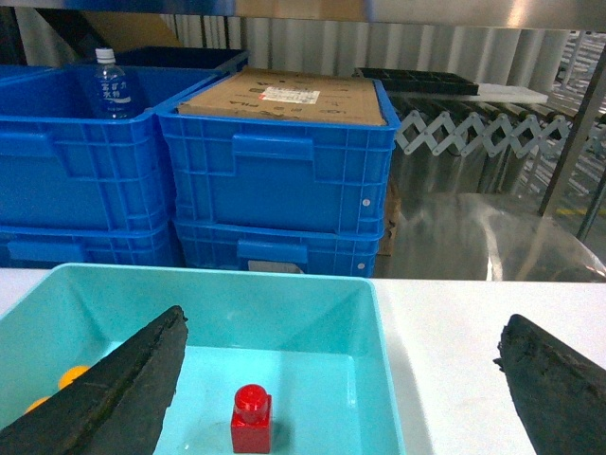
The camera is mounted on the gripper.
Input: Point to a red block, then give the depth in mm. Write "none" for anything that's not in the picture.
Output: (x=251, y=422), 296 mm
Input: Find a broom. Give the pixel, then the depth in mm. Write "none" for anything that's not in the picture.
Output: none
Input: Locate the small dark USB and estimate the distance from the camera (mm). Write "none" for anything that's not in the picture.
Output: none
